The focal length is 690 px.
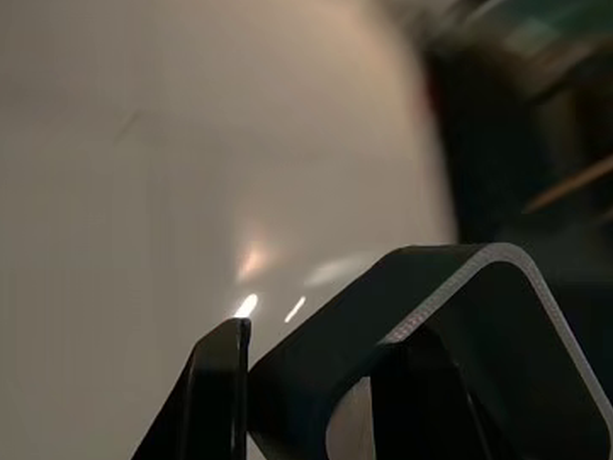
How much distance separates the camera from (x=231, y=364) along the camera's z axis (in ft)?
0.298

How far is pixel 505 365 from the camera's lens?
11.1 cm

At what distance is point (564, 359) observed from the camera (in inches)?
4.27

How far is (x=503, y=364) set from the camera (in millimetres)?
111

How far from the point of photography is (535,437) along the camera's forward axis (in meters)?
0.113

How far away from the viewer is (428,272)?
10.6cm

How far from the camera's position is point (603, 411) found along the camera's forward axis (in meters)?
0.109

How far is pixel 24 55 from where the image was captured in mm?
865
